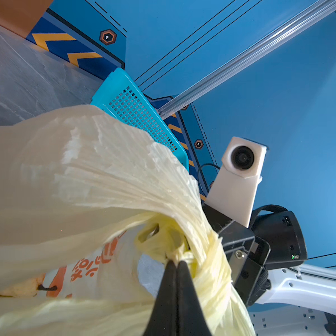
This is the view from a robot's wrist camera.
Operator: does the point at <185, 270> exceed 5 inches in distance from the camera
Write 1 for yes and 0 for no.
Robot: 0
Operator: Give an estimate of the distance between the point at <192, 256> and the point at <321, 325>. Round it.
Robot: 45 centimeters.
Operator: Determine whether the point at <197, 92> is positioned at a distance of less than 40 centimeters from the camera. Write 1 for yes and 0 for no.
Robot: 0
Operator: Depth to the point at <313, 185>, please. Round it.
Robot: 67 centimeters.
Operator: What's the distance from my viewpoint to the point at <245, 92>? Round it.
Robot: 77 centimeters.
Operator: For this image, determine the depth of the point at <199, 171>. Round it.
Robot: 88 centimeters.
